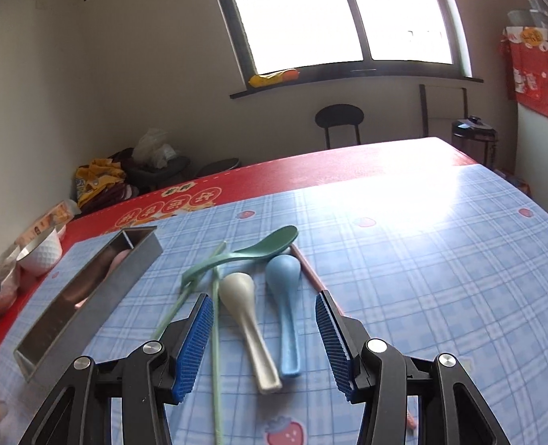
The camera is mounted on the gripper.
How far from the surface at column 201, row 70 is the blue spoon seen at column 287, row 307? 1.291 m
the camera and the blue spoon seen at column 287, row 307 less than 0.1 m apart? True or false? False
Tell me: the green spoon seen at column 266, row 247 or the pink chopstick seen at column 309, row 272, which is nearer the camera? The pink chopstick
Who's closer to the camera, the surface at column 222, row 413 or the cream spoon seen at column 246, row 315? The surface at column 222, row 413
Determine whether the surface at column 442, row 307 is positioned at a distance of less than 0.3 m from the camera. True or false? True
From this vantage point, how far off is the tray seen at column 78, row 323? 0.197 m
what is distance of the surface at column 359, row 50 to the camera 1.104 m
